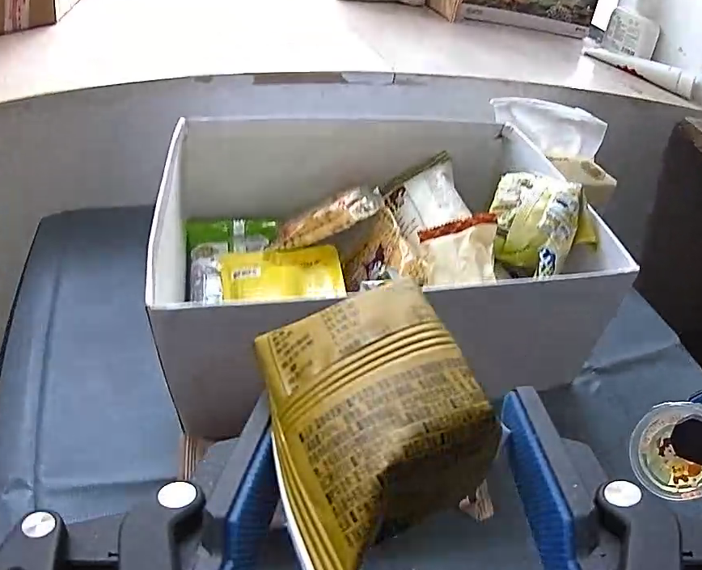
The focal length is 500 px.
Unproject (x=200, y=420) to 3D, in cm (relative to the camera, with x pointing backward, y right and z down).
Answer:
(-28.0, -9.0, 8.1)

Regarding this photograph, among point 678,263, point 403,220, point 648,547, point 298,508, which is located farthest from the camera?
point 678,263

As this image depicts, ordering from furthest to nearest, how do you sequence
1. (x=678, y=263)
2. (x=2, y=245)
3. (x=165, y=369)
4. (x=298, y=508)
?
1. (x=678, y=263)
2. (x=2, y=245)
3. (x=165, y=369)
4. (x=298, y=508)

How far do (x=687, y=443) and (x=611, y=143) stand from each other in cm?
56.1

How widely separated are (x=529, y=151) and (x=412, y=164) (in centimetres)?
10.2

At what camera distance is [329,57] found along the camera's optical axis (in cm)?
48.0

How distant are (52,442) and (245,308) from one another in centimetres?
18.6

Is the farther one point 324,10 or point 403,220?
point 324,10

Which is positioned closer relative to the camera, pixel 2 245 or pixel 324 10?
pixel 2 245

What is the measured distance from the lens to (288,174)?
0.406 meters

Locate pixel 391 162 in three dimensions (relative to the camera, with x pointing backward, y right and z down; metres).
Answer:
(-0.418, 0.034, -0.105)

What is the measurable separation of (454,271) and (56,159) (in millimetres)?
387

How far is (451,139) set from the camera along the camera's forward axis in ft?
1.365

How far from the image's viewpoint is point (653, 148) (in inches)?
24.71

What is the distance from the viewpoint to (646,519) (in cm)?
6.5

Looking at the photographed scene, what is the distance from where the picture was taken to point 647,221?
0.739m

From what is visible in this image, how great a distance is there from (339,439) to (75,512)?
9.78 inches

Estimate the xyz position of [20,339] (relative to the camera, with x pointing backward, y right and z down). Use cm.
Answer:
(-33.2, -26.5, 4.5)

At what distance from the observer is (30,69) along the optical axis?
41.9 centimetres

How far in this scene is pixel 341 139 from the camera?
1.301ft

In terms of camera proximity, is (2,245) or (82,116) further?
(2,245)

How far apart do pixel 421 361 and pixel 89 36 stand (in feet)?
2.041

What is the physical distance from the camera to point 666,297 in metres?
0.945
